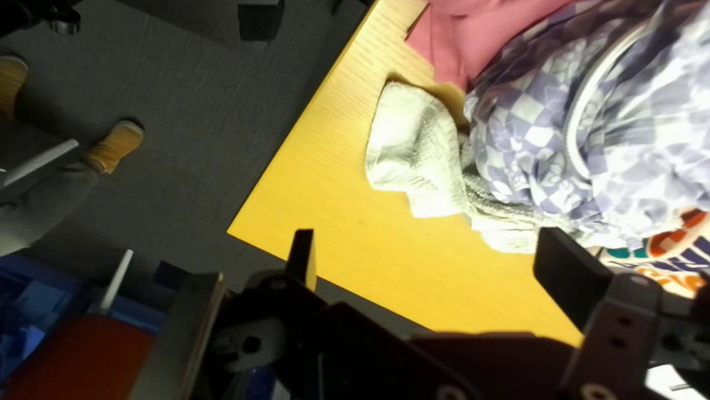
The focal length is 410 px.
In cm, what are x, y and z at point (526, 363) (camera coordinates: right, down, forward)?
(3.7, 3.5, 8.8)

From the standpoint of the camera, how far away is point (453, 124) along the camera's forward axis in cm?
35.1

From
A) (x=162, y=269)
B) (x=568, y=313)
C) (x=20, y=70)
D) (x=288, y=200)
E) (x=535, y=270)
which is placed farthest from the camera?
(x=162, y=269)

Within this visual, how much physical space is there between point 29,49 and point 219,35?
1.39 m

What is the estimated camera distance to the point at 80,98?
4.536 ft

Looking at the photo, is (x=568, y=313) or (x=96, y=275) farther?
(x=96, y=275)

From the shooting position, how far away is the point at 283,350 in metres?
0.11

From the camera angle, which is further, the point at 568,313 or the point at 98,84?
the point at 98,84

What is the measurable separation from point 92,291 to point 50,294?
6.70 inches

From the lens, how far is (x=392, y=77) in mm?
357

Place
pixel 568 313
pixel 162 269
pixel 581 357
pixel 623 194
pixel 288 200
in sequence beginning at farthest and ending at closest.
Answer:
1. pixel 162 269
2. pixel 288 200
3. pixel 623 194
4. pixel 568 313
5. pixel 581 357

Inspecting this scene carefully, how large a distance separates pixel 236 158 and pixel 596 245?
4.279ft

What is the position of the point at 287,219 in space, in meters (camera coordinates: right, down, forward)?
(-0.086, 0.023, 0.504)

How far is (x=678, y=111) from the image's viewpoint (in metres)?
0.20

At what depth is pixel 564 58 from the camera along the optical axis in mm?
225

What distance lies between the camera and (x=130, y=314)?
211.1cm

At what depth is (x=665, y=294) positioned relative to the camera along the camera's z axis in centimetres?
11.5

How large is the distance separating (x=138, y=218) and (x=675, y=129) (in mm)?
1940

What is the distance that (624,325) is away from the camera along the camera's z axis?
91mm

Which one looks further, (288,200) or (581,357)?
(288,200)

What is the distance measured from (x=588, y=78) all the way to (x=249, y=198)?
375 mm

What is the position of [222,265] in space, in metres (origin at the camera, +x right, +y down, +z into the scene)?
(-0.642, 0.306, 1.951)

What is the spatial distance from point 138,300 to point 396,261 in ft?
7.31
